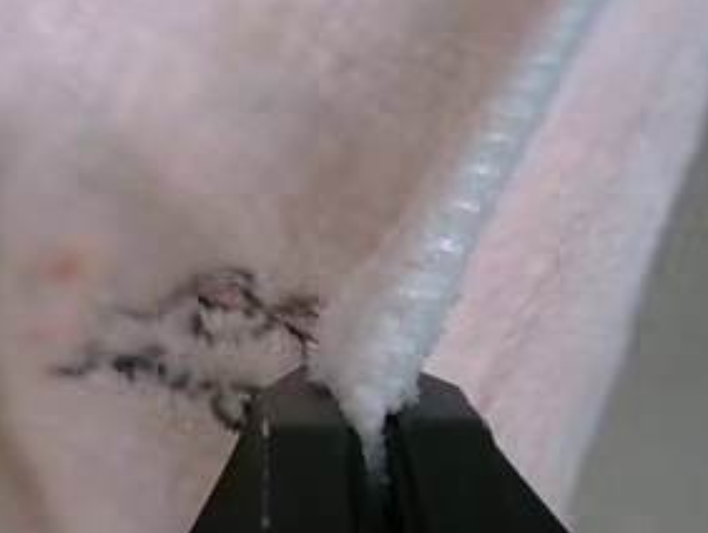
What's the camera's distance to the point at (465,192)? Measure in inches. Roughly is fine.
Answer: About 4 inches
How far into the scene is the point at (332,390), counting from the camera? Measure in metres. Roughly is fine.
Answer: About 0.08 metres
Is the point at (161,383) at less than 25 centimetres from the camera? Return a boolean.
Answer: True
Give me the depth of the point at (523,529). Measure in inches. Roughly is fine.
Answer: About 3 inches
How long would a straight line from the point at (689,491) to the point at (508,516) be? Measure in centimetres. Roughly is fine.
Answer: About 14 centimetres
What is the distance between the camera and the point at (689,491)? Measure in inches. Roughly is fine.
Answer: About 8 inches
